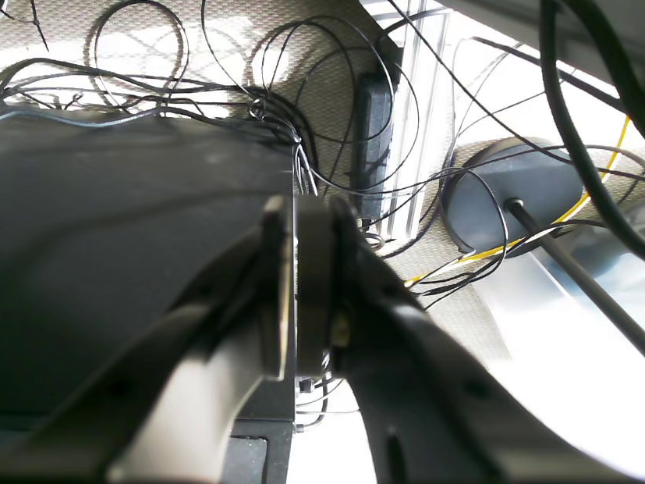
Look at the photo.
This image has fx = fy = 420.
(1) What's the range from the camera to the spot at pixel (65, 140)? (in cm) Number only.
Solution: 51.6
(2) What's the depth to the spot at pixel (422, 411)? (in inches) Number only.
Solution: 2.6
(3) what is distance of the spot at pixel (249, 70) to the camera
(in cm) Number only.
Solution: 59.3
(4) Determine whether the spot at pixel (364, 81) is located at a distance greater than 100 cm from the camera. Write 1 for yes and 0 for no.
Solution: 0
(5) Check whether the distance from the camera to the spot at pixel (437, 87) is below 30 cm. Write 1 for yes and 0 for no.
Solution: 0
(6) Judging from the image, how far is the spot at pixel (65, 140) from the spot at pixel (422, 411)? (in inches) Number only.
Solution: 22.9
